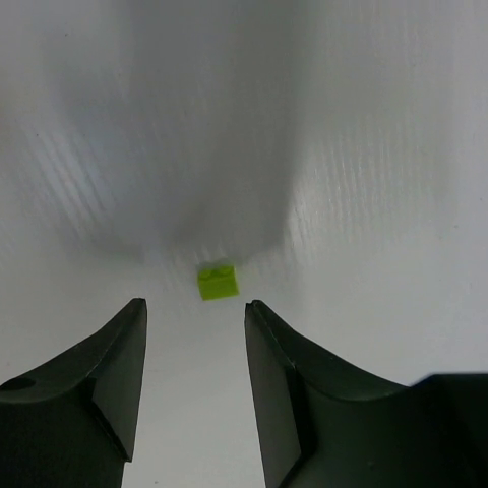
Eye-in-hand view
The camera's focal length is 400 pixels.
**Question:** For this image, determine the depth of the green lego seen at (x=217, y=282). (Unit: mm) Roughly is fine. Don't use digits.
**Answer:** One hundred sixty-five millimetres.

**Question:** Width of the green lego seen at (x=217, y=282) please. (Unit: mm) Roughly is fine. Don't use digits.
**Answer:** Sixteen millimetres.

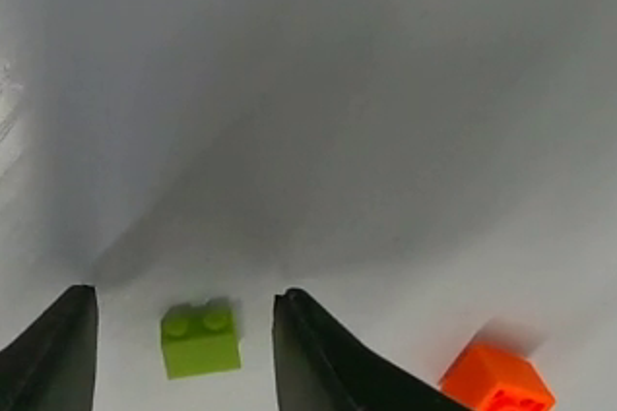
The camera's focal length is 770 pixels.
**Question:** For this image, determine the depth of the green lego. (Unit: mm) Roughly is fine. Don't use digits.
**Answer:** One hundred fifty-seven millimetres.

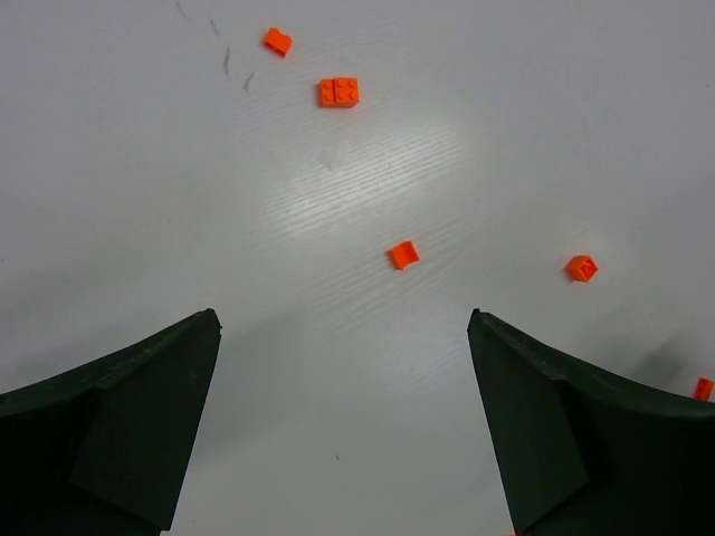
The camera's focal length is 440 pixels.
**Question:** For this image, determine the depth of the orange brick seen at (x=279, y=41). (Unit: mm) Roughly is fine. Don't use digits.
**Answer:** Two hundred seventy-seven millimetres.

